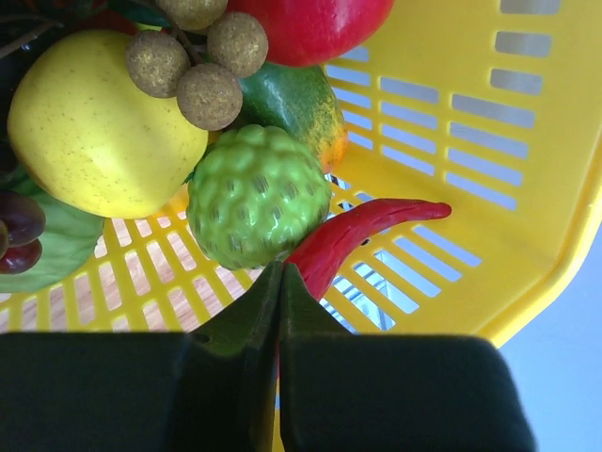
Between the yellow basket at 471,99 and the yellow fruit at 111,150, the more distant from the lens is the yellow basket.
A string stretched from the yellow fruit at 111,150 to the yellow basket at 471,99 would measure 167 millimetres.
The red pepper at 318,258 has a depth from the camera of 172 millimetres.
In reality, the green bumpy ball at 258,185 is 75 millimetres wide.
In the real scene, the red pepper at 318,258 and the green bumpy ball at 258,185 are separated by 44 millimetres, point to point.
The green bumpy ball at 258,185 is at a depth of 168 millimetres.
